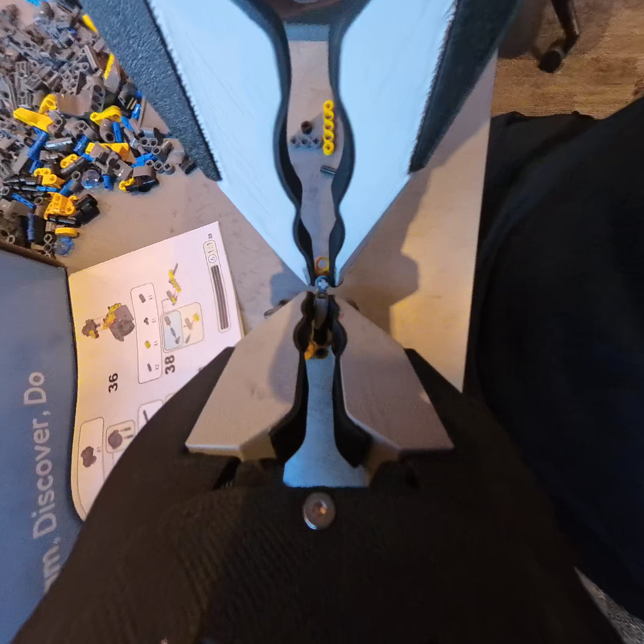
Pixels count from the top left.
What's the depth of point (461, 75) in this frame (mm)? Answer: Around 65 mm.
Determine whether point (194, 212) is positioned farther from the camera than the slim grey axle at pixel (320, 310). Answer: Yes.
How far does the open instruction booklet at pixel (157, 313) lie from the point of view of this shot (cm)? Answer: I'd say 19.3 cm.
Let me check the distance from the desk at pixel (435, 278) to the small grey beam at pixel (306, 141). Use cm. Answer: Close to 13.3 cm.
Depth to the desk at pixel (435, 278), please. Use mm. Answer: Around 170 mm.
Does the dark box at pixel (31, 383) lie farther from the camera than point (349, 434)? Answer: Yes.
